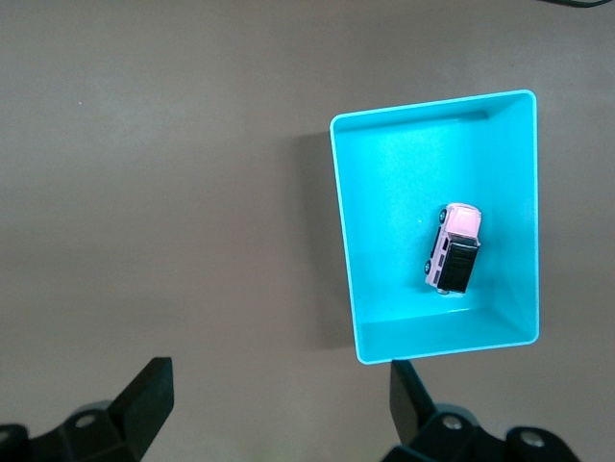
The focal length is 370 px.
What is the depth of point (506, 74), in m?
0.512
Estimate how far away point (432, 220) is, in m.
0.553
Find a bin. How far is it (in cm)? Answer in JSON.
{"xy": [384, 220], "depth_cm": 55.4}
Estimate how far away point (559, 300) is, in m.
0.573
